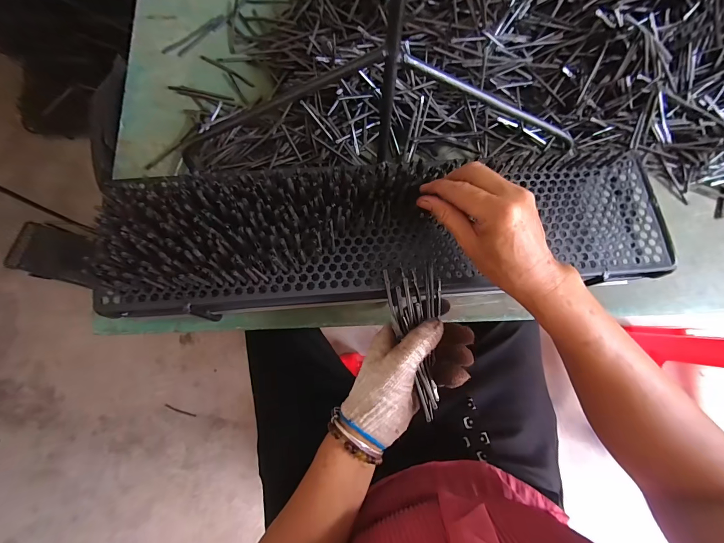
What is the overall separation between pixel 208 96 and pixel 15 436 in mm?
1129

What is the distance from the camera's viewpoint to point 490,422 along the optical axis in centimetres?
40.0

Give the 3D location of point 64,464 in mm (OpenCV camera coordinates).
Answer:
(-849, 552, 888)

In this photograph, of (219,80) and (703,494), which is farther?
(219,80)

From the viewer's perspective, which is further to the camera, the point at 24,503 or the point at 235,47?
the point at 24,503

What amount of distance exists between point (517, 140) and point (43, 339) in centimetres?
162.1

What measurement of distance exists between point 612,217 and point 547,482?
323mm

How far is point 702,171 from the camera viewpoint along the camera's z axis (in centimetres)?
43.8

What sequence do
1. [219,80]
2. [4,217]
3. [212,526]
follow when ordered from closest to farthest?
1. [219,80]
2. [212,526]
3. [4,217]

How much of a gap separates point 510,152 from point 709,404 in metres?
1.170

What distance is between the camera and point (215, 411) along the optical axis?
0.936m

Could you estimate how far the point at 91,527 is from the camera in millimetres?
885

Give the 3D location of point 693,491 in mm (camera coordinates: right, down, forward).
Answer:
(245, 163, 230)

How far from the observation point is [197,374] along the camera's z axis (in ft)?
3.133

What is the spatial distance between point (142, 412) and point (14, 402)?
1.261 ft

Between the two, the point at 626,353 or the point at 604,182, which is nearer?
the point at 626,353

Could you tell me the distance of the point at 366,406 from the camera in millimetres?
267

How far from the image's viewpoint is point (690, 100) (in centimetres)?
42.9

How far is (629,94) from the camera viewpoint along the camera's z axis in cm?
41.6

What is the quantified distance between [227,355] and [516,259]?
930 millimetres

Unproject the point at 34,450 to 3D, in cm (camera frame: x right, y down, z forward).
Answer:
(-90.9, 49.6, 86.2)

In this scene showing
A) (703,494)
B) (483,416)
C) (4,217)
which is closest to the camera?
(703,494)

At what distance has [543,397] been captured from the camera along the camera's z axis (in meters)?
0.424
